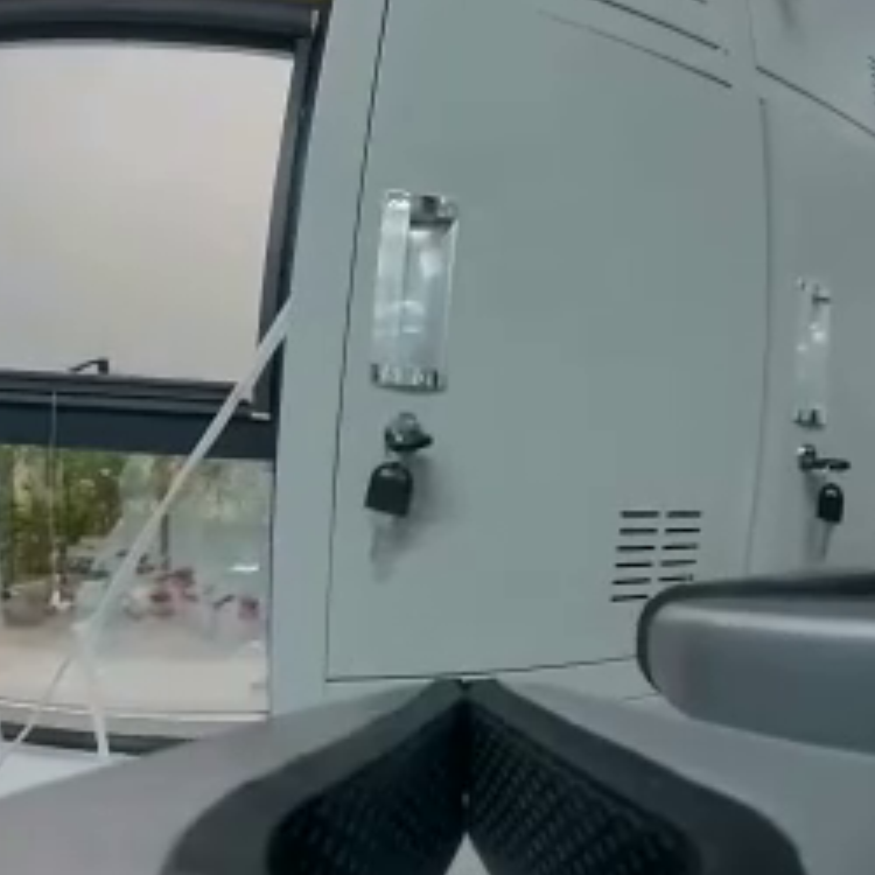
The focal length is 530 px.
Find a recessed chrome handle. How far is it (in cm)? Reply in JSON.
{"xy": [414, 288], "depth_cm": 27.7}
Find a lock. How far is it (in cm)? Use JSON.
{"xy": [393, 474], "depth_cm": 25.9}
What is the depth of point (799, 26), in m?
0.359
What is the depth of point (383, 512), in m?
0.261
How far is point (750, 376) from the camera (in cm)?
34.2
